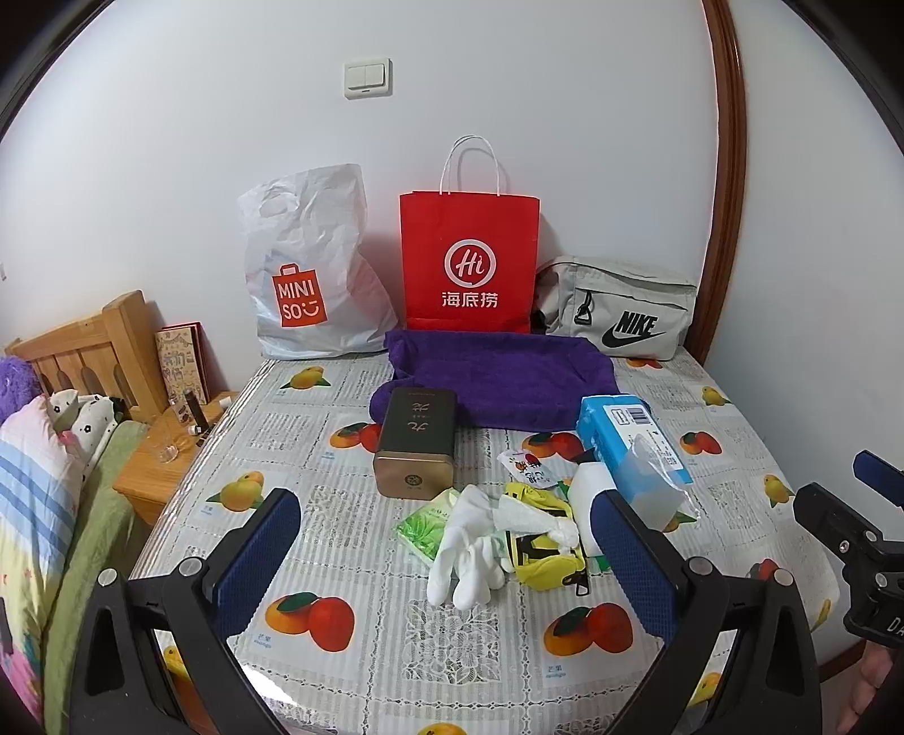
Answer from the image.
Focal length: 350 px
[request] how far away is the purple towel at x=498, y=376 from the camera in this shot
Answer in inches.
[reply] 22 in.
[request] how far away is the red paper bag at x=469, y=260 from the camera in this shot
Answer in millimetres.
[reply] 547 mm.
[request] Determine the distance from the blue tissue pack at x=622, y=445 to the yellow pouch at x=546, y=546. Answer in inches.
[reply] 6 in.
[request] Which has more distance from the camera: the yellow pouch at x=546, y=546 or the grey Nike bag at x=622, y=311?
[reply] The grey Nike bag.
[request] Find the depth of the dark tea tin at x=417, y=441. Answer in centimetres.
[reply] 35 cm.
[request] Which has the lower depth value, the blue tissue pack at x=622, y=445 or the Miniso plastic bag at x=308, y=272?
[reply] The blue tissue pack.
